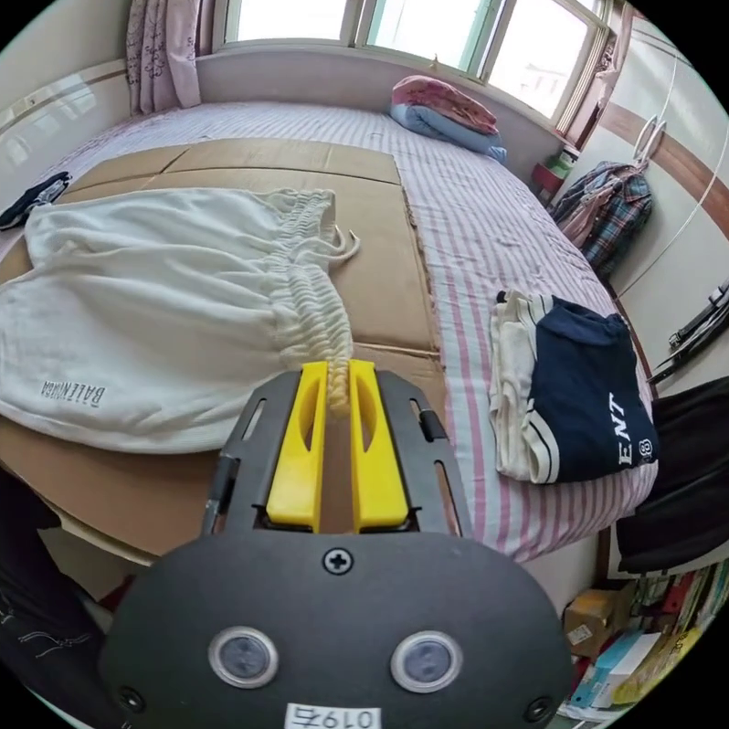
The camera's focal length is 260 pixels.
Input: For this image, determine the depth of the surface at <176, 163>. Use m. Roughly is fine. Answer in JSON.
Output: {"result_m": 0.65}
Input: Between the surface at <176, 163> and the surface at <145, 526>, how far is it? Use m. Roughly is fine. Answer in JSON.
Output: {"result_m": 1.18}
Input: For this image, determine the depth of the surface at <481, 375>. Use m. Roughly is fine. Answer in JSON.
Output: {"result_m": 0.49}
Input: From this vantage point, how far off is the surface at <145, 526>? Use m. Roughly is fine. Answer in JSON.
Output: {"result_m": 0.22}
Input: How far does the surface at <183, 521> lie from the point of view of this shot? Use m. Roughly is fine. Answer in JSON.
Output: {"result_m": 0.24}
